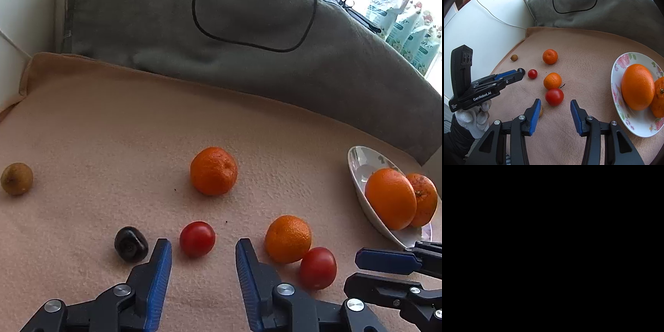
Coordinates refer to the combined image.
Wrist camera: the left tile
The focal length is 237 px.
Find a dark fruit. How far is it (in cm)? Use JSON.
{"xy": [130, 243], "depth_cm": 14.0}
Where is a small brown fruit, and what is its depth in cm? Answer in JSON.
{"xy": [16, 179], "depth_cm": 14.3}
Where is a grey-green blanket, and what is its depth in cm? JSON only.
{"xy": [246, 17], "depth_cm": 24.2}
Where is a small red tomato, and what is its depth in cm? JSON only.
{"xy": [197, 238], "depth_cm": 15.6}
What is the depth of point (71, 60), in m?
0.250
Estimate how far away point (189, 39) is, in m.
0.273
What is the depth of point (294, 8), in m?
0.230
